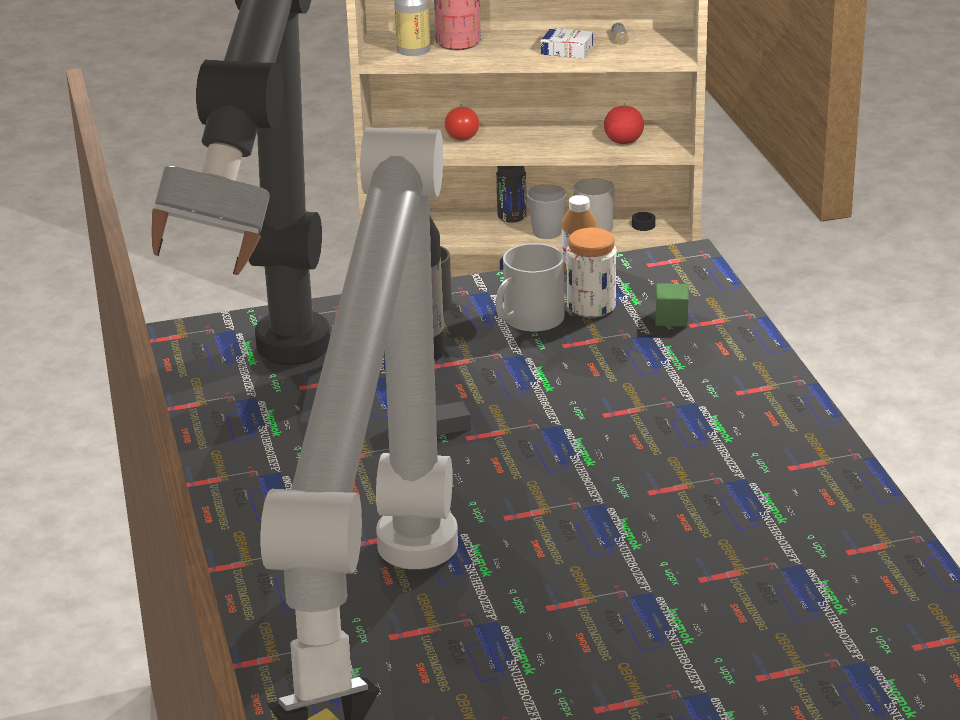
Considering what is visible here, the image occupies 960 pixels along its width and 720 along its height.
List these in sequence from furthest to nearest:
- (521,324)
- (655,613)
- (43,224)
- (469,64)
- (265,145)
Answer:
(43,224)
(469,64)
(521,324)
(265,145)
(655,613)

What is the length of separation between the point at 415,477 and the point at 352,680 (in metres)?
0.495

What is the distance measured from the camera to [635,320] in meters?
3.073

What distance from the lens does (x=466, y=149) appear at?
164.83 inches

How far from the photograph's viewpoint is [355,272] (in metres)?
2.211

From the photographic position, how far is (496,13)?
4176mm

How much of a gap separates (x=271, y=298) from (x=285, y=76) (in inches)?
12.90

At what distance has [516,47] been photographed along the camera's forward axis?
411.7cm

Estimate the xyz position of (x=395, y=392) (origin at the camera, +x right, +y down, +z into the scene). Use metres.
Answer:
(-0.099, 0.038, 2.483)

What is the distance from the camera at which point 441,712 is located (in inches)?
92.59

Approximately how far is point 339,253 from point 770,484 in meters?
2.133

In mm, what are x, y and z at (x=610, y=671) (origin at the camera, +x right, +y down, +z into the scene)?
(147, 352, 2404)

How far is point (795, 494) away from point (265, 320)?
81.5 centimetres

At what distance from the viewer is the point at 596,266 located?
303.3 centimetres

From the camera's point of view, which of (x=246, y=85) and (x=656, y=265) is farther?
(x=656, y=265)

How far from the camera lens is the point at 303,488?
2001 mm
